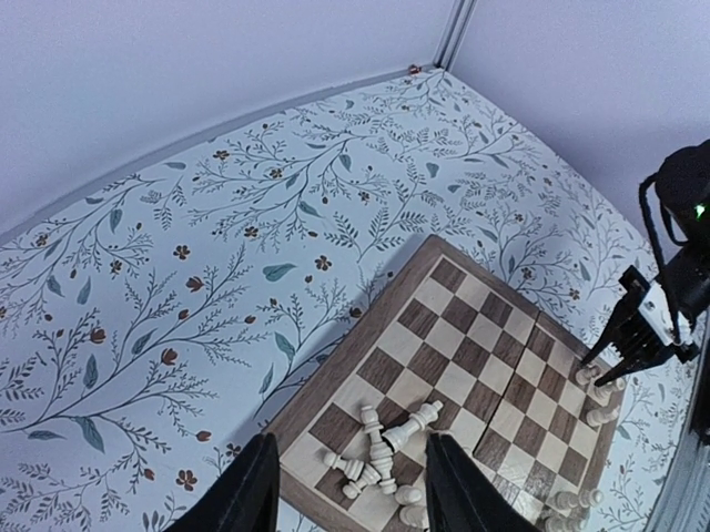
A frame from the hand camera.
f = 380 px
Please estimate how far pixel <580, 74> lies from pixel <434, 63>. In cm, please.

~31.5 cm

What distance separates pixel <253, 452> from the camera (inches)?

~3.2 in

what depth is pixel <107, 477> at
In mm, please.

~223 mm

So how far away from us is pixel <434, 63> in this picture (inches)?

~28.6 in

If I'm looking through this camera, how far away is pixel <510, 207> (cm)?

~48.1 cm

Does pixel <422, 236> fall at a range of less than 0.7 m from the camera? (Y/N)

Y

